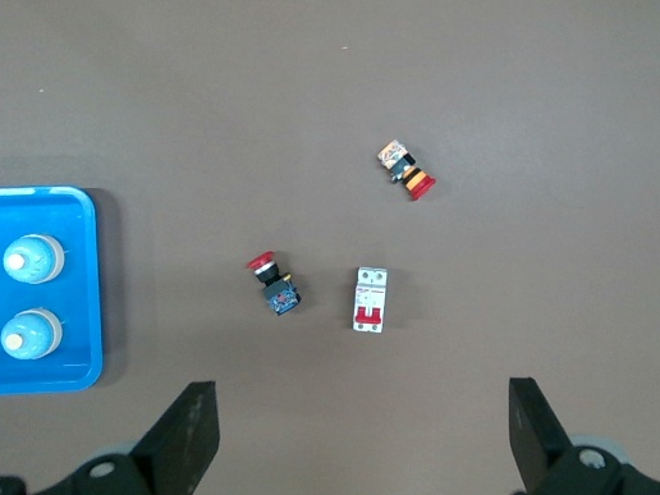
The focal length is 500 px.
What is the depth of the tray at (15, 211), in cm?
63.7
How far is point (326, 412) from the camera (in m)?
0.660
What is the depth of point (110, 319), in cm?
65.5
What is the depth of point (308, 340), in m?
0.657
